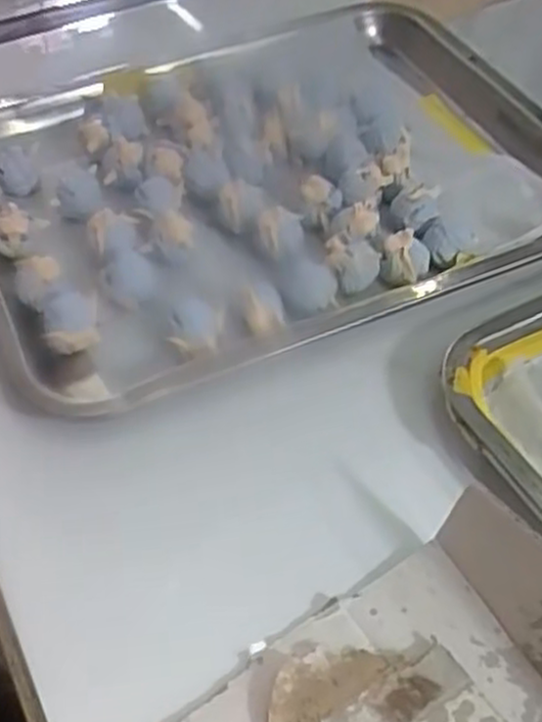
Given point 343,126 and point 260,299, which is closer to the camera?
point 260,299

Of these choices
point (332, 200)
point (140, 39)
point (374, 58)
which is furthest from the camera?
point (140, 39)

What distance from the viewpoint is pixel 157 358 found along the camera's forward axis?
38.4 cm

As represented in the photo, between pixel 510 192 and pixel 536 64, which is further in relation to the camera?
pixel 536 64

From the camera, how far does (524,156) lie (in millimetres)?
498

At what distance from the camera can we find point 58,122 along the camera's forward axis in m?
0.493

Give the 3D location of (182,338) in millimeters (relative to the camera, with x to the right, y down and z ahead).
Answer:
(-44, -11, 384)

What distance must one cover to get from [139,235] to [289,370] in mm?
112

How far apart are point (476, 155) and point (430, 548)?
26.7cm

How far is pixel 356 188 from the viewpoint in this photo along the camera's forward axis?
0.454 meters

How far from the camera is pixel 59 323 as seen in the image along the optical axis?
389mm

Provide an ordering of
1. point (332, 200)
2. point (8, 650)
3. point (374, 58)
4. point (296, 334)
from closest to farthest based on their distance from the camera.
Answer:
point (8, 650) → point (296, 334) → point (332, 200) → point (374, 58)

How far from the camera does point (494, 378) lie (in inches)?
15.37

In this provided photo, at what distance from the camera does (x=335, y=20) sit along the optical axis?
585 mm

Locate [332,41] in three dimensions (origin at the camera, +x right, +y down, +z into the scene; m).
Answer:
(0.041, -0.221, 0.568)

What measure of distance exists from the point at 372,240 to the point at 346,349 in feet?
0.237

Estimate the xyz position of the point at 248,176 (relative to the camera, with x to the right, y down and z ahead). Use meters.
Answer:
(-0.014, -0.106, 0.462)

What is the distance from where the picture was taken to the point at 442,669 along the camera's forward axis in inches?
11.52

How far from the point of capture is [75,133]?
47.8 centimetres

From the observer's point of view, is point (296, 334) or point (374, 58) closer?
point (296, 334)

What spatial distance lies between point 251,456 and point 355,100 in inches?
9.30

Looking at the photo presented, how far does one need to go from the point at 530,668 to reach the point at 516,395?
0.446ft

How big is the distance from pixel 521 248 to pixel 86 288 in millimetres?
233
